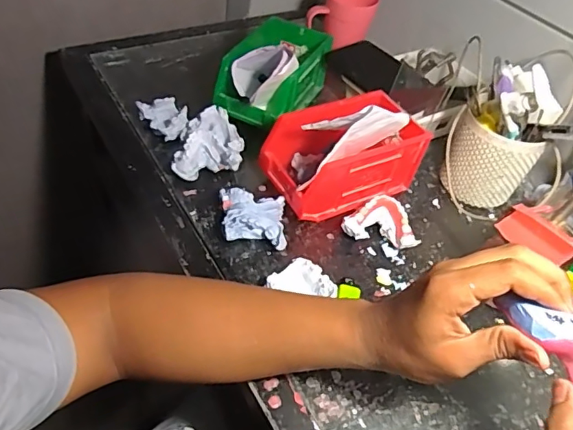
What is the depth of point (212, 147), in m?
0.614
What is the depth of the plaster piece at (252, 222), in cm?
55.9
